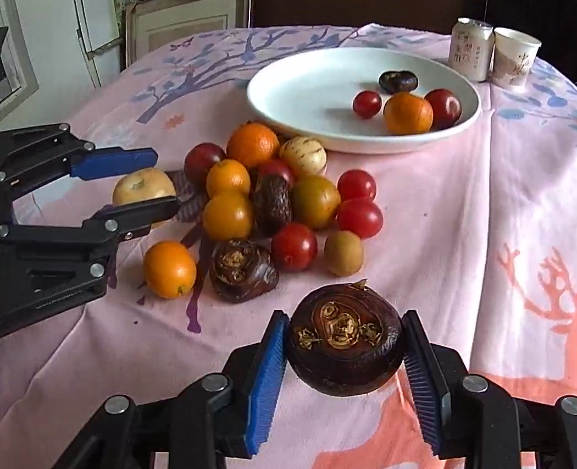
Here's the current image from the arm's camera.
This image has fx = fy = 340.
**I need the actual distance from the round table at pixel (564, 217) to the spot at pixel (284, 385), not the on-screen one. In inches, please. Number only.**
10.1

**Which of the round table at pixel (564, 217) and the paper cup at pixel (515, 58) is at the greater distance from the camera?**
paper cup

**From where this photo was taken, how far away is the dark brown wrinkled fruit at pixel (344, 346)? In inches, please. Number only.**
4.0

